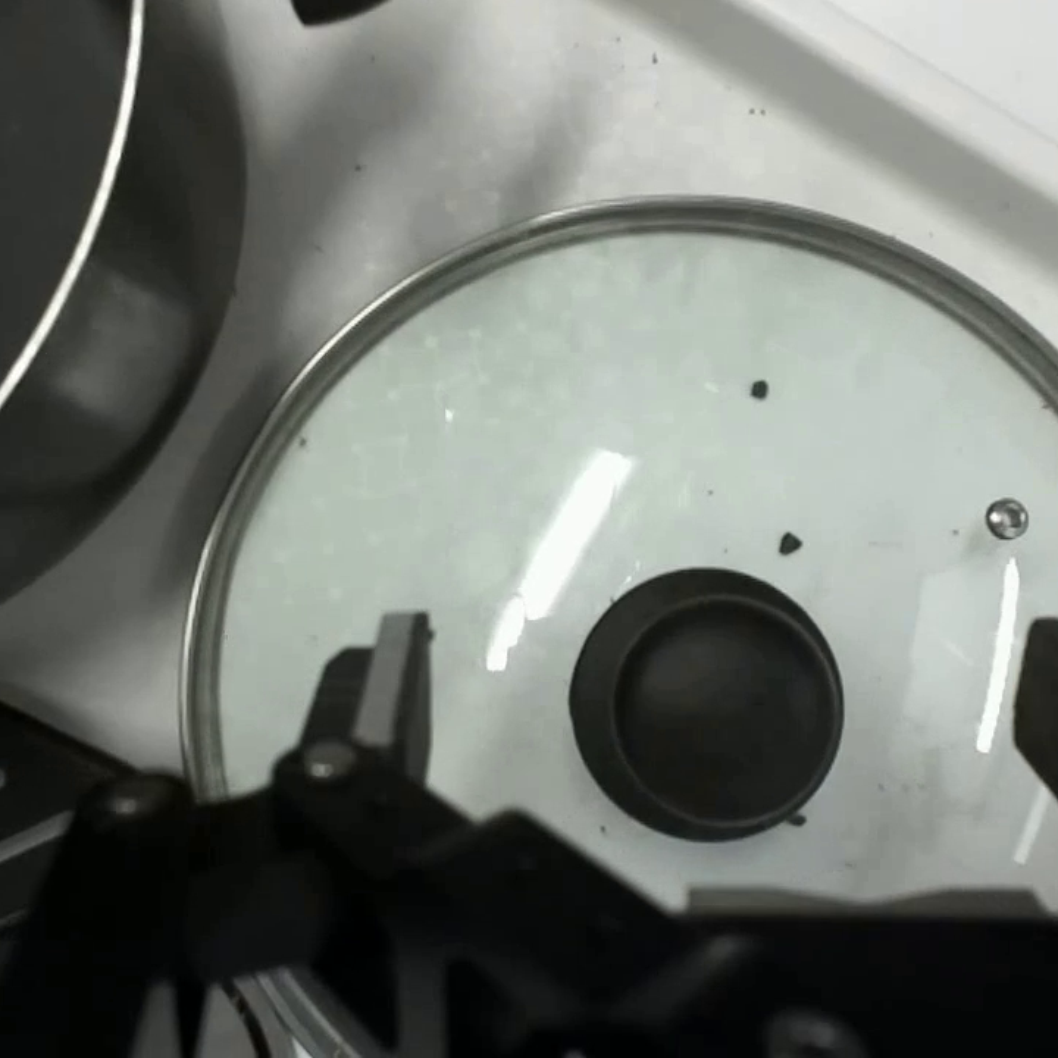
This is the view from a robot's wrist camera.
> Would you need to subtract from the dark round knob at (709,685)'s x-coordinate to reach the centre's x?
yes
> Would the lid at (688,443) be cut away before the middle if you cropped the photo bit by bit from its left side?
no
> If a gradient fades the image to black at its bottom edge, which of the dark round knob at (709,685) or the lid at (688,443) would be dimmed more?
the dark round knob
> Which side of the frame, left or right, holds the dark round knob at (709,685)?
right
